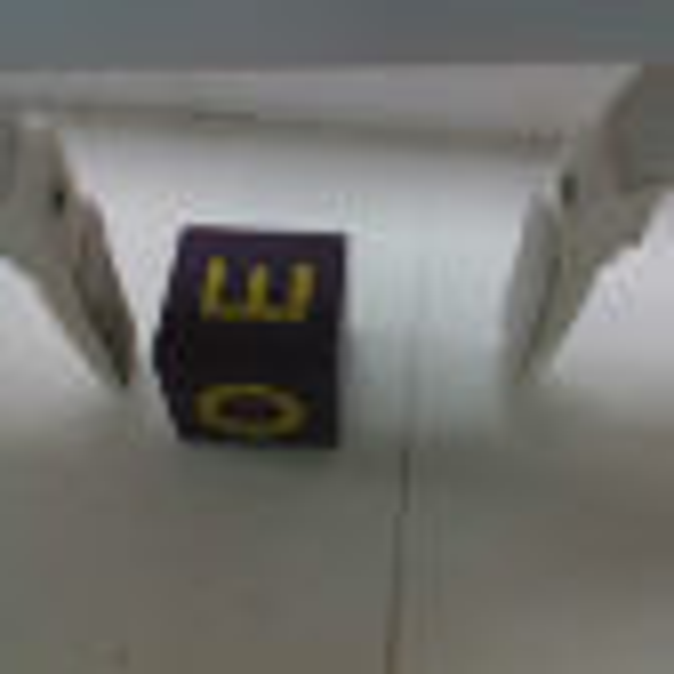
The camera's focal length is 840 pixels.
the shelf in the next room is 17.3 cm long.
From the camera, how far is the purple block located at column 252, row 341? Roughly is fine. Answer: About 6 inches.
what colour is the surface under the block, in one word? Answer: white
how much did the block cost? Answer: can't tell what it cost from a photo.
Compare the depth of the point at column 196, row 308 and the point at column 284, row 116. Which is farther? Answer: I think the point at column 284, row 116.
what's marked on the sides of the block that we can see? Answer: yellow letters, e and o
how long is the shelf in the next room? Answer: 17.3 cm
